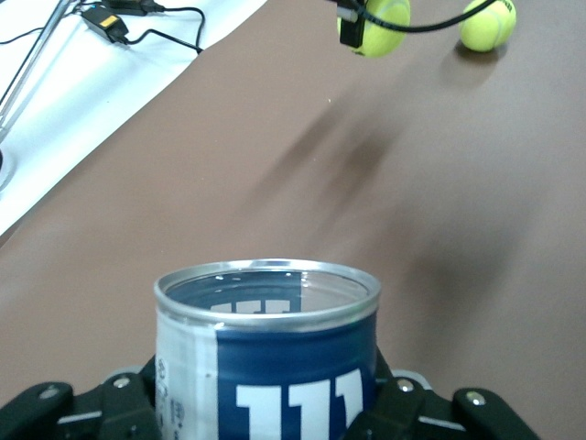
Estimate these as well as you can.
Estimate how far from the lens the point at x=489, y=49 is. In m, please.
About 0.496 m.
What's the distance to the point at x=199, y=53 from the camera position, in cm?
Maybe 61.9 cm.
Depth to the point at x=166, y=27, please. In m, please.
Around 0.687 m.
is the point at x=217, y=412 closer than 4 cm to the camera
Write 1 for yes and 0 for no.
0
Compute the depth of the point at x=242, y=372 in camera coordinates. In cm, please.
Its depth is about 8.6 cm.
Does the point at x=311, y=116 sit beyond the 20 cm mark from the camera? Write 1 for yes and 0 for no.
1
